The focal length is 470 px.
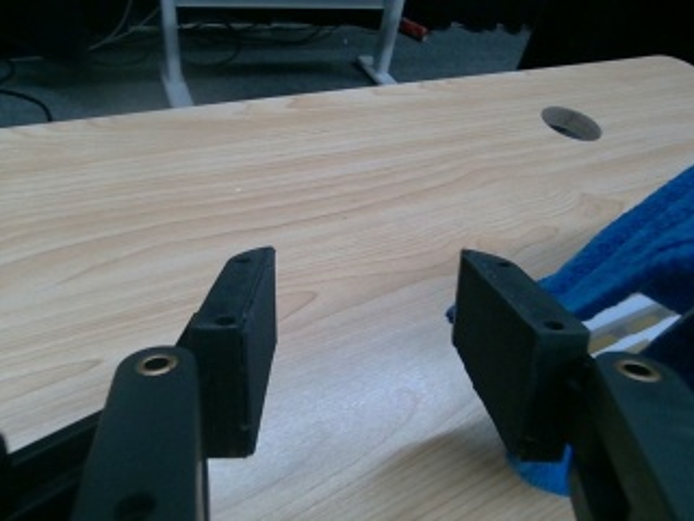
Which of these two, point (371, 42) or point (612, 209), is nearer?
point (612, 209)

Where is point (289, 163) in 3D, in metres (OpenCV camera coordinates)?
(-0.036, -0.060, 0.292)

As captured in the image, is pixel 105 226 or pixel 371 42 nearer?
pixel 105 226

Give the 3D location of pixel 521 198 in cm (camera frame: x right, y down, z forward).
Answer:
(11.2, -4.0, 31.0)

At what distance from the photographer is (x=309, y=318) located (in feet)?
0.72

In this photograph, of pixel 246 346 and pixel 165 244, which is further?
pixel 165 244

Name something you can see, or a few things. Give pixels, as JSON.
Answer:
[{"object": "cloth", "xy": [686, 239]}]

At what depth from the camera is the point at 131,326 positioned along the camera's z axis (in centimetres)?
19.8

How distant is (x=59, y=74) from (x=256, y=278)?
5.558 feet

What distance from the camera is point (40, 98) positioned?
131.8 cm

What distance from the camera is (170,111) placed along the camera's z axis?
308 millimetres

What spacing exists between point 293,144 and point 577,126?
0.24m

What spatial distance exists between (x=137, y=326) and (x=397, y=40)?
6.943 ft

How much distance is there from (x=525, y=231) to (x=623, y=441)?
0.24 metres

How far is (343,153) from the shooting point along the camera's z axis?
31.0 cm

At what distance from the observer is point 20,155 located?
0.839 ft

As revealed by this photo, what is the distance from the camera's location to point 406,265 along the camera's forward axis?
25.2 centimetres

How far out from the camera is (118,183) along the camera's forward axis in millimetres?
255
